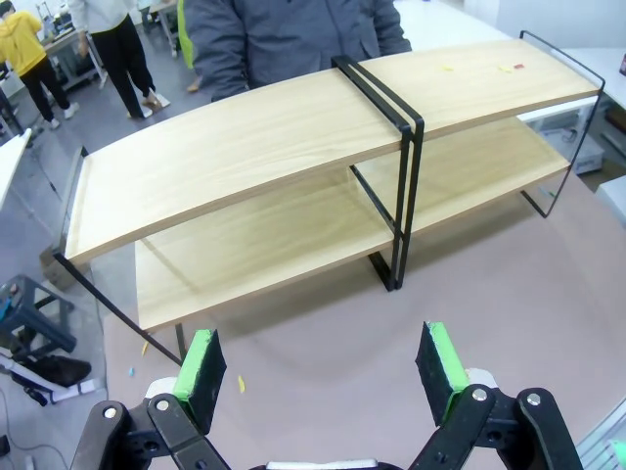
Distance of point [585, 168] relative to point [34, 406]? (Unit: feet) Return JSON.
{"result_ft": 11.3}
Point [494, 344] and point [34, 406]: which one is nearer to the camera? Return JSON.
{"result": "point [494, 344]"}
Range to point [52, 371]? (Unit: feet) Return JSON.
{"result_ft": 4.2}
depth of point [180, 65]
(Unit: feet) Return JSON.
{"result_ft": 10.6}
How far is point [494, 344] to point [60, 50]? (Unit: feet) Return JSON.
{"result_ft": 15.4}
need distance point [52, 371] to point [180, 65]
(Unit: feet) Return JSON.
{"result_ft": 10.3}
